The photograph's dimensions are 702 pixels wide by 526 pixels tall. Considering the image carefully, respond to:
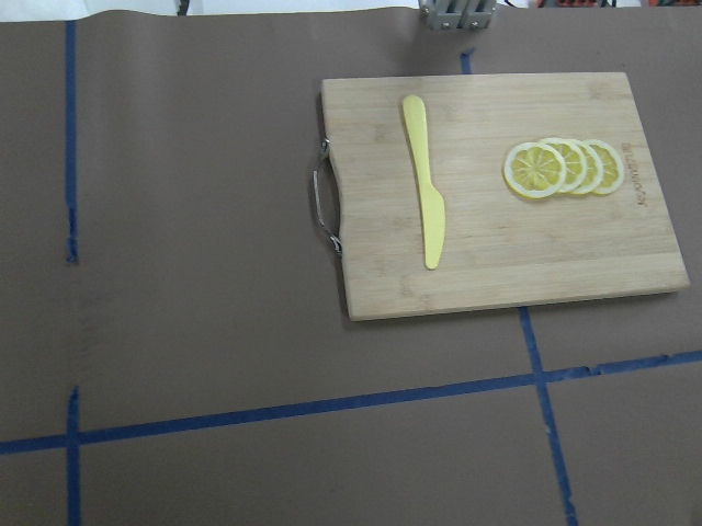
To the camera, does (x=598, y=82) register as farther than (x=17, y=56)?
Yes

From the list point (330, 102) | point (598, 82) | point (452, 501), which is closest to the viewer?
point (452, 501)

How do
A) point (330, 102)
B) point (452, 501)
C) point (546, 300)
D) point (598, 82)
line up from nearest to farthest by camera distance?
point (452, 501), point (546, 300), point (330, 102), point (598, 82)

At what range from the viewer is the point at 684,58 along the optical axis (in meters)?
0.587

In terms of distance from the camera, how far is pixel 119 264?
453 millimetres

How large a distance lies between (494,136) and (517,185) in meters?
0.057

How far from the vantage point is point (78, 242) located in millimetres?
454

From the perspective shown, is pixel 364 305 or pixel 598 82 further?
pixel 598 82

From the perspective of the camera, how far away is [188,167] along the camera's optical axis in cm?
48.4

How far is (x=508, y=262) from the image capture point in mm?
480

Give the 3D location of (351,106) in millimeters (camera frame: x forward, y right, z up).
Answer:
(508, 0, 159)

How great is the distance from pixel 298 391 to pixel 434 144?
0.889 ft

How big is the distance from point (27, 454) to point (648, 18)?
77.6 cm

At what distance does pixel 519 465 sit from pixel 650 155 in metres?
0.354

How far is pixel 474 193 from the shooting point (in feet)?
1.627

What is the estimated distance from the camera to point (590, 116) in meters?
0.538

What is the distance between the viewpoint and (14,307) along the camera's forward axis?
43.3 centimetres

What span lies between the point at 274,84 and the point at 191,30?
10.5 cm

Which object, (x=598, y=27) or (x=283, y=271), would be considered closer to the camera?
(x=283, y=271)

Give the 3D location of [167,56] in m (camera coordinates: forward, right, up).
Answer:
(0.512, -0.185, 0.211)

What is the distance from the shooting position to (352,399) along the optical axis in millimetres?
444

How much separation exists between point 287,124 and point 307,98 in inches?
1.44

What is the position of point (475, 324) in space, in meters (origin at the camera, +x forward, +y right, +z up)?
(0.475, 0.115, -0.055)
